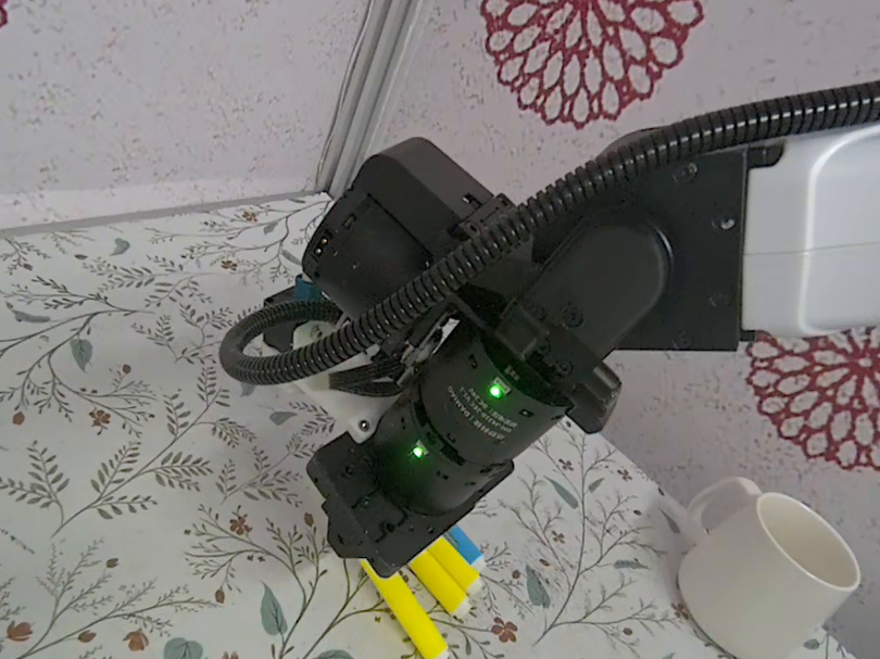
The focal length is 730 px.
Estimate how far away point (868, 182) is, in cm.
20.6
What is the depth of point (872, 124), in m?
0.212
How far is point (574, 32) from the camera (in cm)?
66.6
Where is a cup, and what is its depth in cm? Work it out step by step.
Pixel: (770, 573)
Endpoints: (690, 502), (817, 628)
Span in the image = sqrt((817 - 690)^2 + (628 - 502)^2) = 179 px
Real span: about 12.8 cm
Depth = focal length * real span / span in the image = 730 * 12.8 / 179 = 52.2 cm
